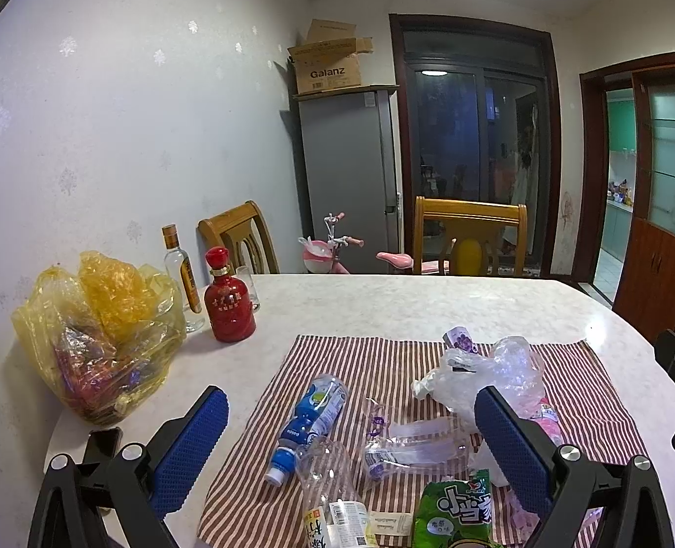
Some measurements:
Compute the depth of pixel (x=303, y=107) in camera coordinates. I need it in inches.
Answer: 67.6 inches.
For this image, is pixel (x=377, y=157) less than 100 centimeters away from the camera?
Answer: Nope.
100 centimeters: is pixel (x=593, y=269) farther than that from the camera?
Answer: Yep.
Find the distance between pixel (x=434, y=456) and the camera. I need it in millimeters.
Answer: 291 millimeters.
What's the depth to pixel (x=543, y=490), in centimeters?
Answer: 4.9 centimeters.
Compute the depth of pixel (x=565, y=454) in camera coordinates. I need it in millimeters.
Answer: 52 millimeters.
